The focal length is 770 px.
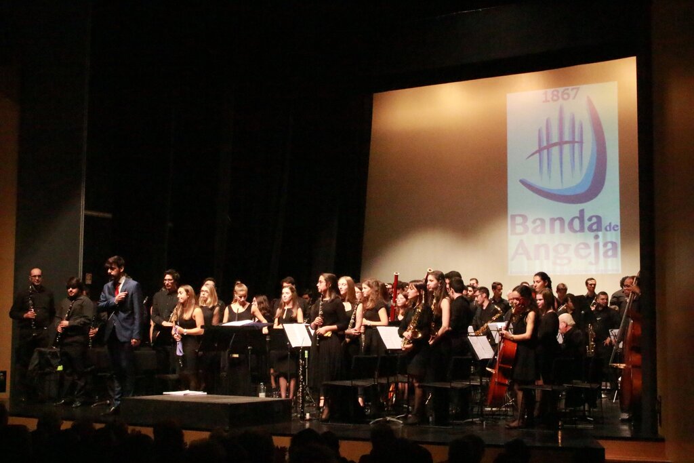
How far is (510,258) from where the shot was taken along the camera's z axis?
14.0 metres

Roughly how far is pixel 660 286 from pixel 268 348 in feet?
15.1

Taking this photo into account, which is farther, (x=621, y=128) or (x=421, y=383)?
(x=621, y=128)

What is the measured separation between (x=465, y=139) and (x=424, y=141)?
35.3 inches

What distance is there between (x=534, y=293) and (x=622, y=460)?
2.60 m

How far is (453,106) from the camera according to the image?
15.0 metres

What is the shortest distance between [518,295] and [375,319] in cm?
201

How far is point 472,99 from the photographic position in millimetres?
14805

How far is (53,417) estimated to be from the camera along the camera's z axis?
404 cm

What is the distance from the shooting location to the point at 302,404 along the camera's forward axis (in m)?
8.36

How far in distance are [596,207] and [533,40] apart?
3864 mm

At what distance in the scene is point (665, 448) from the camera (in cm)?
693

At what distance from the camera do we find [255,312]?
33.5ft

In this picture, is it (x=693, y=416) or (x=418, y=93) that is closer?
(x=693, y=416)

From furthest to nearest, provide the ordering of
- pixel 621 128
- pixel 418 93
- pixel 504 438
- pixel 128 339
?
pixel 418 93
pixel 621 128
pixel 128 339
pixel 504 438

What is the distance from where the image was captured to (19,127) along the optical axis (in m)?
11.0

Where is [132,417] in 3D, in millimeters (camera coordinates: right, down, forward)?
(-2161, 1870, 7793)

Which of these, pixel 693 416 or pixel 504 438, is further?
pixel 504 438

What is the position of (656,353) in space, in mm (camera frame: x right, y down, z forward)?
(2998, 1182, 7496)

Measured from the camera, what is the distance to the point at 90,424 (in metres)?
3.88

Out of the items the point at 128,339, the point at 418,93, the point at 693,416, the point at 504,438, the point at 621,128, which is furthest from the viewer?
the point at 418,93

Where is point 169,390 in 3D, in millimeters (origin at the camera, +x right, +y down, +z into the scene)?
(-2413, 2151, 10492)

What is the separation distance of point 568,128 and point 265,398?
809 cm
